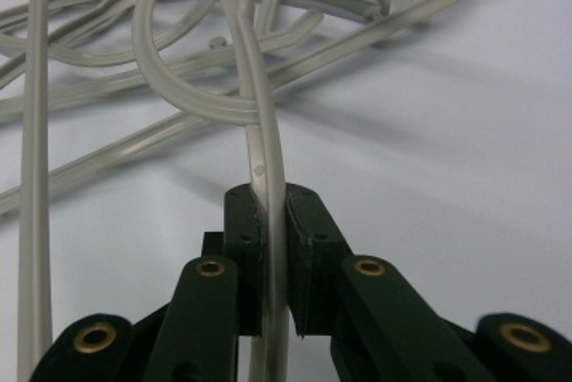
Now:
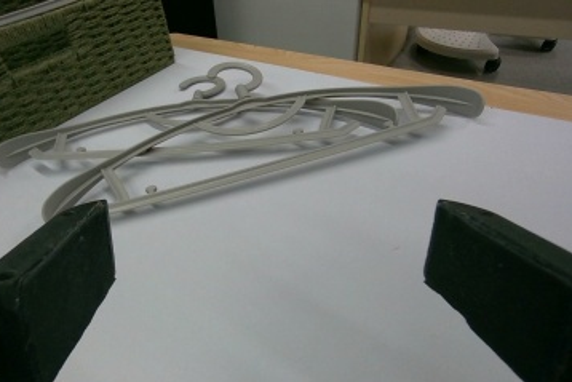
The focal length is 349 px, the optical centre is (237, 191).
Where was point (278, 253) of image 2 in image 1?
hidden
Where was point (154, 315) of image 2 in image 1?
out of view
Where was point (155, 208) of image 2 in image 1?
[3, 218]
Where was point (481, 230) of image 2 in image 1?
on the gripper
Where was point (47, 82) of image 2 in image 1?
out of view
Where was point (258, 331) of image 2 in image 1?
out of view
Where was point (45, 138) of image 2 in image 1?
out of view
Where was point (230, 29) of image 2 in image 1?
out of view
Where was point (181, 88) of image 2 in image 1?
out of view
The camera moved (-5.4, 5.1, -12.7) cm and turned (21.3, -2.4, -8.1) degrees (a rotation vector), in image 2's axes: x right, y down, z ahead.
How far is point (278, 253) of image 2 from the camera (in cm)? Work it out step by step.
Match in image 1: hidden, so can't triangulate
Depth by eye: about 25.4 cm
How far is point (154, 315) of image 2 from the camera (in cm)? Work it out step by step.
Match in image 1: out of view, so can't triangulate
Depth by eye: about 22.9 cm
